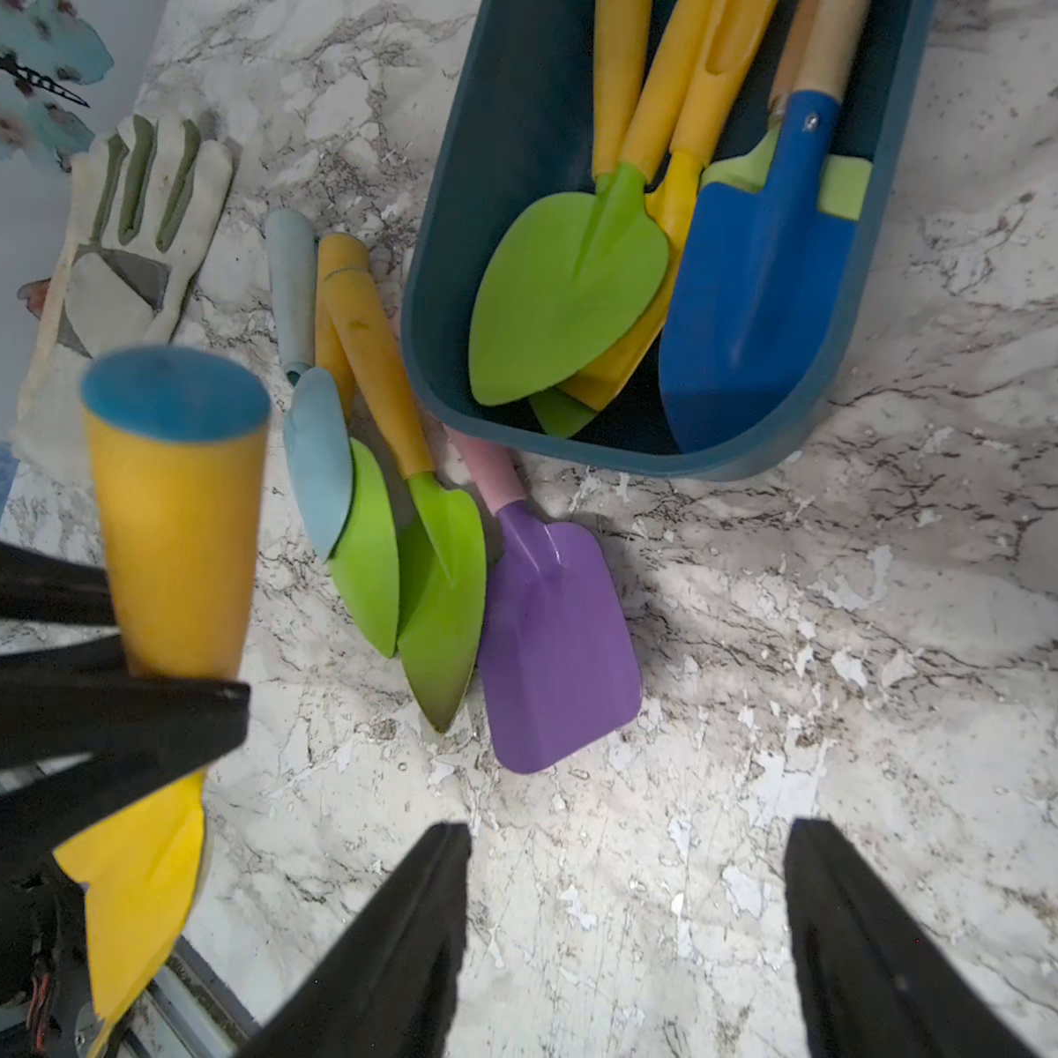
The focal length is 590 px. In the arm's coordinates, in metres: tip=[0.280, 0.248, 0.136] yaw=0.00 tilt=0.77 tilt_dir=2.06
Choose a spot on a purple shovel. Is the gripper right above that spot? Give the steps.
Purple shovel: pixel (558, 663)
Where the gripper would land: (765, 749)
Gap right in the image ≈ -0.080 m
Gap up in the image ≈ 0.027 m
Image right, in the arm's axes = (cos(yaw), sin(yaw)) = (cos(0.00), sin(0.00)) = (1.000, 0.000)
Image up, in the arm's axes = (-sin(yaw), cos(yaw)) = (0.000, 1.000)
Move = gap right · image right + gap up · image up = -0.080 · (1.000, 0.000) + 0.027 · (0.000, 1.000) = (-0.080, 0.027) m
Goal = tip + move = (0.280, 0.248) + (-0.080, 0.027) = (0.200, 0.275) m
Length of the move = √((-0.080)² + 0.027²) = 0.084 m
Lined up (within 0.02 m)? 0.084 ≥ 0.02, so no
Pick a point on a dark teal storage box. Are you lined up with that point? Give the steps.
Dark teal storage box: pixel (517, 137)
Where the gripper would land: (765, 749)
Gap right in the image ≈ -0.086 m
Gap up in the image ≈ 0.230 m
Image right, in the arm's axes = (cos(yaw), sin(yaw)) = (cos(0.00), sin(0.00)) = (1.000, 0.000)
Image up, in the arm's axes = (-sin(yaw), cos(yaw)) = (0.000, 1.000)
Move = gap right · image right + gap up · image up = -0.086 · (1.000, 0.000) + 0.230 · (0.000, 1.000) = (-0.086, 0.230) m
Goal = tip + move = (0.280, 0.248) + (-0.086, 0.230) = (0.194, 0.478) m
Length of the move = √((-0.086)² + 0.230²) = 0.246 m
Lined up (within 0.02 m)? 0.246 ≥ 0.02, so no
